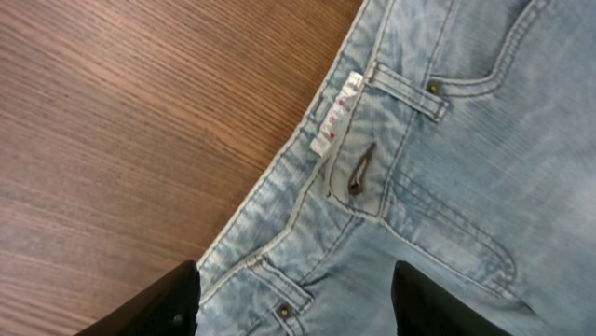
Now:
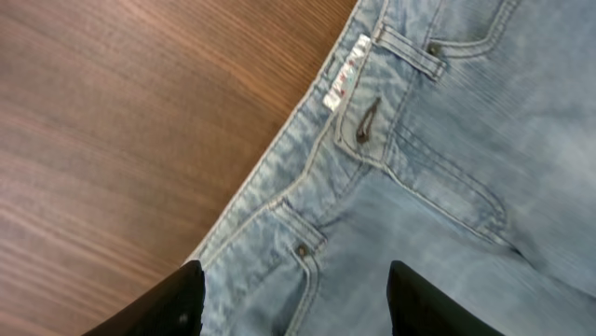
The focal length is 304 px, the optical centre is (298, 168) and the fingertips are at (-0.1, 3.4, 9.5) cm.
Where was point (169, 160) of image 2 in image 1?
[143, 229]
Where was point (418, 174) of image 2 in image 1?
[418, 224]
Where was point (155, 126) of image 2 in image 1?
[123, 194]
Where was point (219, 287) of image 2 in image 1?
out of view
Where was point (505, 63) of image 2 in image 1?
[514, 100]
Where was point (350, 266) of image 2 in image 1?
[340, 327]
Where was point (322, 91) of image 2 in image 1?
[309, 134]
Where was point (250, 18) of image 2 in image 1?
[227, 68]
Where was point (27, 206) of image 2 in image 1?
out of view
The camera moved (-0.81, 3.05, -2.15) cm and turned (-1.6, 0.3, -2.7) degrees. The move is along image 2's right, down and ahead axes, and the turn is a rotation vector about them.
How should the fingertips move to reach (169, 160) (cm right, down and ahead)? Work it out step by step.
Same point in image 1: (143, 229)
Lens distortion: small
Without the rotation = (143, 229) rotated by (1.6, -0.3, 2.7) degrees = (139, 213)
Disparity in y = 213 - 160 = 53 px
Pixels from centre = 213 - 168 = 45 px
Depth = (focal length * move down - pixels from centre * move ahead) / disparity = (304 * 3.05 - 45 * (-2.15)) / 53 = (927.2 - (-96.75)) / 53 = 1023.95 / 53 = 19.3 cm
Right of the camera = (x - centre x) * depth / focal length = (169 - 298) * 19.3 / 304 = -8.2 cm
Down from the camera = (y - centre y) * depth / focal length = (160 - 168) * 19.3 / 304 = -0.5 cm
From the fingertips = (right, down, depth) - fingertips = (-8.2, -0.5, 19.3) - (-0.1, 3.4, 9.5) = (-8.1, -3.9, 9.8) cm
Between the fingers? no
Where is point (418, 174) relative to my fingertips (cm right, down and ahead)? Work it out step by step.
Same point in image 1: (418, 224)
Lens distortion: small
Without the rotation = (418, 224) rotated by (1.6, -0.3, 2.7) degrees = (413, 221)
Disparity in y = 221 - 174 = 47 px
Pixels from centre = 221 - 168 = 53 px
Depth = (focal length * move down - pixels from centre * move ahead) / disparity = (304 * 3.05 - 53 * (-2.15)) / 47 = (927.2 - (-113.95)) / 47 = 1041.15 / 47 = 22.2 cm
Right of the camera = (x - centre x) * depth / focal length = (418 - 298) * 22.2 / 304 = 8.8 cm
Down from the camera = (y - centre y) * depth / focal length = (174 - 168) * 22.2 / 304 = 0.4 cm
From the fingertips = (right, down, depth) - fingertips = (8.8, 0.4, 22.2) - (-0.1, 3.4, 9.5) = (8.9, -3.0, 12.7) cm
Between the fingers? no
